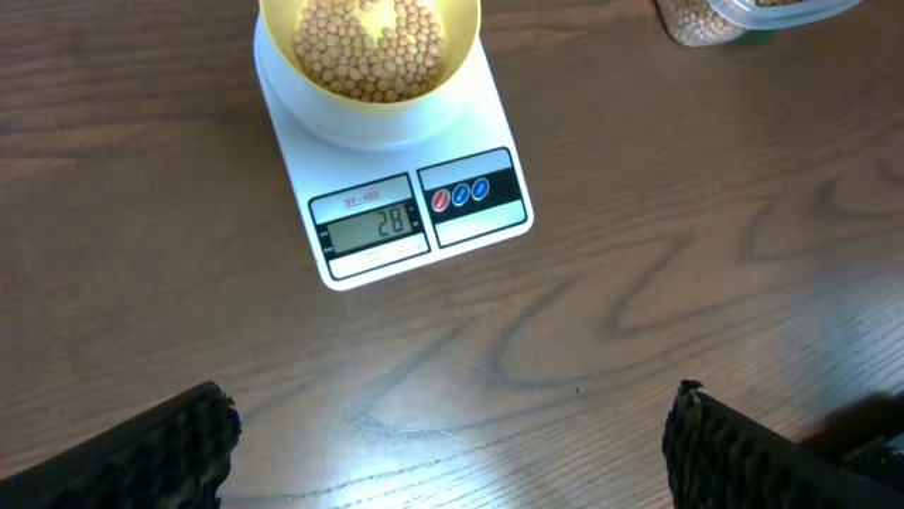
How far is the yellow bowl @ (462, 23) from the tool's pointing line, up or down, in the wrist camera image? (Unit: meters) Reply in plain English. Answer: Moving 0.076 meters up aligns it.
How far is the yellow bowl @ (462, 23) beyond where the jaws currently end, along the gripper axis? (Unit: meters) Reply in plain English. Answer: 0.240 meters from the fingertips.
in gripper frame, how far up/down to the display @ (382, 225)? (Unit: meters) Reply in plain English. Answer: The up/down offset of the display @ (382, 225) from the tool axis, in the end effector's frame, is 0.044 meters down.
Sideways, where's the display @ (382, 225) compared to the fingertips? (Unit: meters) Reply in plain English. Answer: Approximately 0.048 meters left.
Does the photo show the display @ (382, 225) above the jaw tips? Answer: Yes.
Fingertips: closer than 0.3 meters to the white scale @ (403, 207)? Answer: yes
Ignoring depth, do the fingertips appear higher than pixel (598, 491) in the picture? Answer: Yes.
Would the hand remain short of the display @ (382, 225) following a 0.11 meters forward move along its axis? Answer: yes
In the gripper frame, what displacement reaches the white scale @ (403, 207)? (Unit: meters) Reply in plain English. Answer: It's 0.034 meters left, 0.034 meters down and 0.218 meters forward in the gripper's frame.
